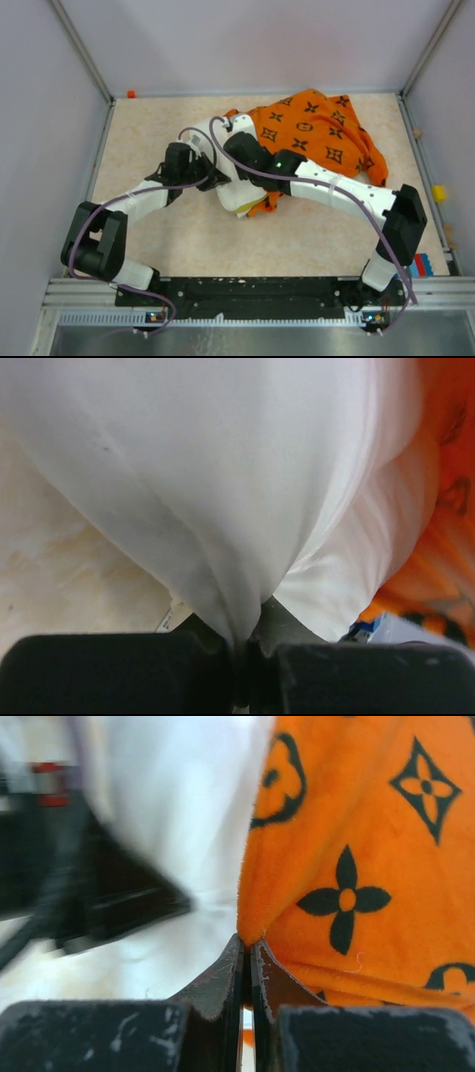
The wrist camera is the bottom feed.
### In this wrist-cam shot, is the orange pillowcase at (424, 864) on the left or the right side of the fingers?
right

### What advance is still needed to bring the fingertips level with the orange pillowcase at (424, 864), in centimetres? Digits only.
9.0

